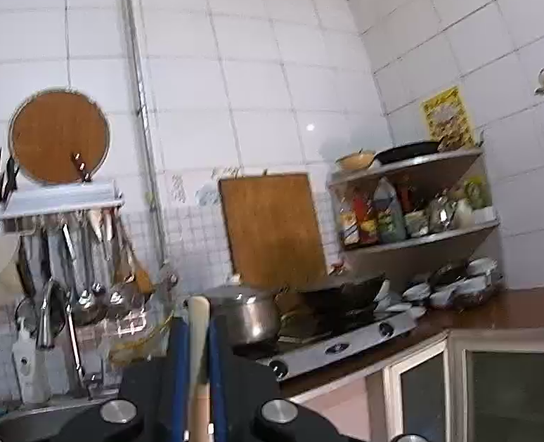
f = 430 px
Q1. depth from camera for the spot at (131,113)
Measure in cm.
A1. 155 centimeters

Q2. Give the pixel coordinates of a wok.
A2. (341,289)

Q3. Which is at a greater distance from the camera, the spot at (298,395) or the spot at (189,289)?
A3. the spot at (189,289)

